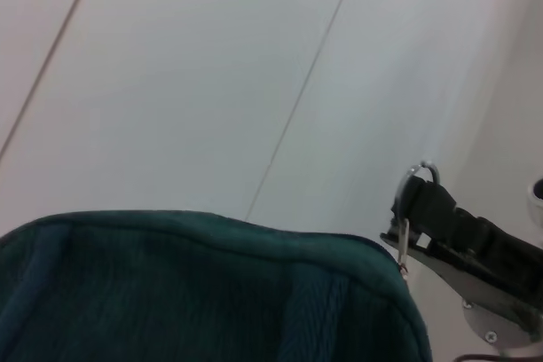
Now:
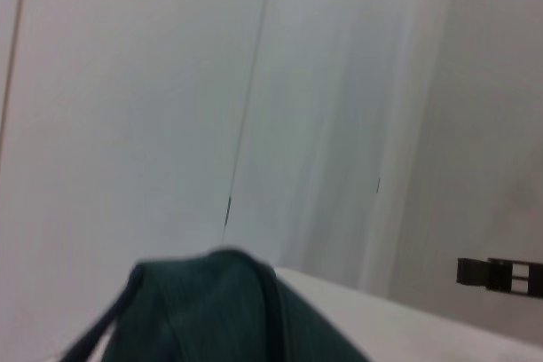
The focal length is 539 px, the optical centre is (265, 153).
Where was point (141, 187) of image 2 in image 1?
[149, 201]
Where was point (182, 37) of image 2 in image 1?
[233, 62]
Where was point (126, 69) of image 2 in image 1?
[172, 71]
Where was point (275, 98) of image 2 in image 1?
[303, 160]
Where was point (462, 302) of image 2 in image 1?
out of view
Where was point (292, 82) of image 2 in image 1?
[322, 150]
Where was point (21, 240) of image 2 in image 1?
[12, 208]
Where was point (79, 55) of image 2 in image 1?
[132, 38]
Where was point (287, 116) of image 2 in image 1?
[309, 184]
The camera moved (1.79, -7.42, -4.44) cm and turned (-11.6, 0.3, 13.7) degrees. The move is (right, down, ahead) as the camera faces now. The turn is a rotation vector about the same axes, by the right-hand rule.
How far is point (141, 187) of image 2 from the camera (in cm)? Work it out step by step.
In image 1: (149, 201)
Lens distortion: small
Corrected for the turn = (149, 201) rotated by (11.6, -0.3, -13.7) degrees = (148, 119)
Disparity in y = 119 - 187 = -68 px
Pixels from centre = 119 - 153 = -34 px
Depth = (focal length * move down - pixels from centre * move ahead) / disparity = (539 * (-7.42) - (-34) * (-4.44)) / (-68) = (-3999.38 - 150.96) / (-68) = -4150.34 / (-68) = 61.0 cm
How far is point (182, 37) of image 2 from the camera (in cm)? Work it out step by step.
In image 1: (233, 62)
Lens distortion: small
Corrected for the turn = (233, 62) rotated by (11.6, -0.3, -13.7) degrees = (193, -43)
Disparity in y = -43 - 37 = -80 px
Pixels from centre = -43 - 153 = -196 px
Depth = (focal length * move down - pixels from centre * move ahead) / disparity = (539 * (-7.42) - (-196) * (-4.44)) / (-80) = (-3999.38 - 870.24) / (-80) = -4869.62 / (-80) = 60.9 cm
